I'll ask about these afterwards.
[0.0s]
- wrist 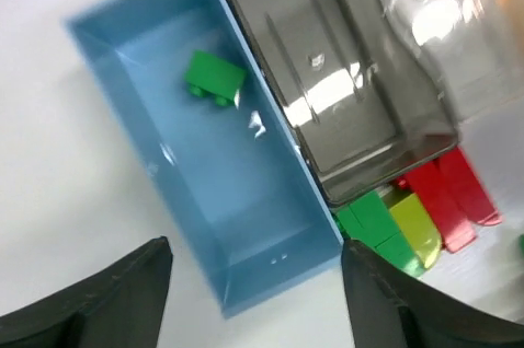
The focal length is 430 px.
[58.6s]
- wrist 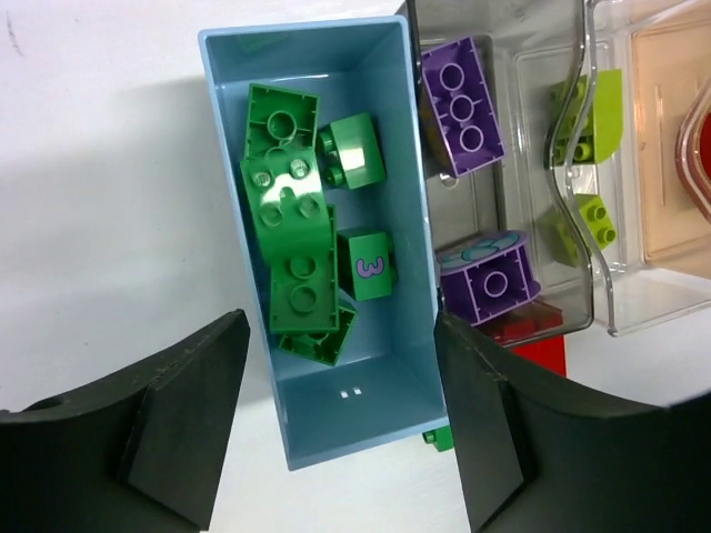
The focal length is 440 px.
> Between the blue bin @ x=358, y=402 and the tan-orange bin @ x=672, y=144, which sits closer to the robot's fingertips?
blue bin
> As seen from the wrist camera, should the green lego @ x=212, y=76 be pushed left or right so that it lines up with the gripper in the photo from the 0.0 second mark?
right
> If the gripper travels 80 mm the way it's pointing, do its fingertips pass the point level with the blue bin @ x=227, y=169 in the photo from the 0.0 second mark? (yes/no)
no
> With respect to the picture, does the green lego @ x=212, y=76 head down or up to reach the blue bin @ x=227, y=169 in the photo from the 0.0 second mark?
down
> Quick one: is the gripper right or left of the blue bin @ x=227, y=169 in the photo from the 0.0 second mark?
right
